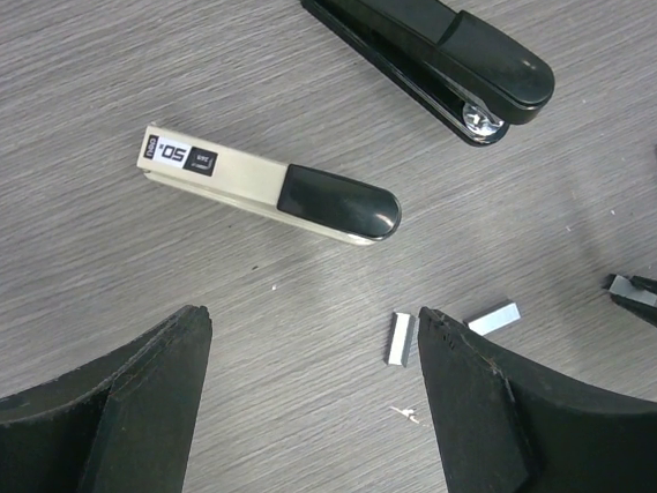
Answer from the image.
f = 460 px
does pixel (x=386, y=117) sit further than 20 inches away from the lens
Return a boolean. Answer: False
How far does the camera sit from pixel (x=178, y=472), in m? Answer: 0.113 metres
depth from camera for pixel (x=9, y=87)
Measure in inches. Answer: 10.3 inches
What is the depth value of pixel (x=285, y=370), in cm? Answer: 29.3 centimetres
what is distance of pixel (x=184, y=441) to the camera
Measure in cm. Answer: 11.9 centimetres
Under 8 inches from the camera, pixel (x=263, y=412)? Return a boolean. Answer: False
